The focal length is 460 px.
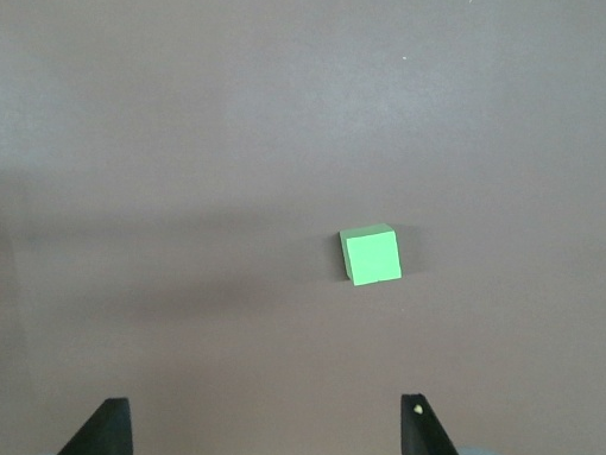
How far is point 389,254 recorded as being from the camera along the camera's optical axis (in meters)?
0.554

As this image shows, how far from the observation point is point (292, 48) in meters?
0.565

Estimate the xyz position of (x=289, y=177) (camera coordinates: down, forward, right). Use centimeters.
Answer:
(-6.4, 59.2, -1.8)

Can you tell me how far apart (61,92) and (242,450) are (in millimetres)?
547

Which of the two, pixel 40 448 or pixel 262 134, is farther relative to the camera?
pixel 40 448

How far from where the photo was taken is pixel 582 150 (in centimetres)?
59.0

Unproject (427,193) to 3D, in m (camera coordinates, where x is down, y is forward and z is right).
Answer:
(-0.044, 0.598, 0.160)

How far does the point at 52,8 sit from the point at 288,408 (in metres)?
0.602

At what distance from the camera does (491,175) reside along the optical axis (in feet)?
1.950

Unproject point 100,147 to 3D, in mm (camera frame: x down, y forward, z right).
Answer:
(-102, 583, -259)

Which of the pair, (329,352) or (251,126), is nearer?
(251,126)

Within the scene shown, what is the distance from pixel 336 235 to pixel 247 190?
13.0cm

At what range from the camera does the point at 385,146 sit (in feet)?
1.926

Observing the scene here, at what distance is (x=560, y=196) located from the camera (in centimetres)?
60.0

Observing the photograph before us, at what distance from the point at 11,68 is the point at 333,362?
0.564 m

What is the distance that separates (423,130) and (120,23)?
1.299 ft

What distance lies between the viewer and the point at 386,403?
649 millimetres

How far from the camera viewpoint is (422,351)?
0.636 m

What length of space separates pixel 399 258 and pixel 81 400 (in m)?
0.492

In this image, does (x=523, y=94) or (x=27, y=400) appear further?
(x=27, y=400)

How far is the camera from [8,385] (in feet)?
2.098
